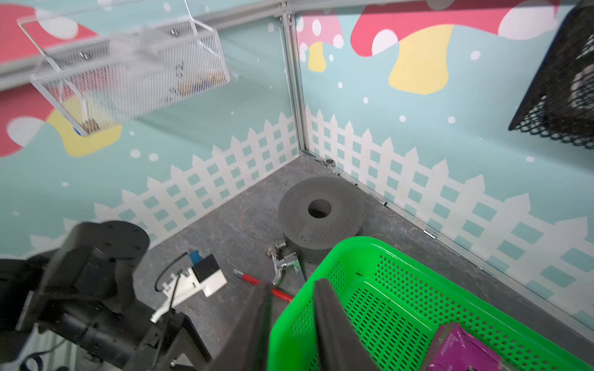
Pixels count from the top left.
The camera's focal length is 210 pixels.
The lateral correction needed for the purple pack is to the right.
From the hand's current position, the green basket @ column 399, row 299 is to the right.
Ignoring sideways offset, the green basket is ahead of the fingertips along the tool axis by 192 millimeters.
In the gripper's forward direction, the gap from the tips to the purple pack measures 93 millimeters.
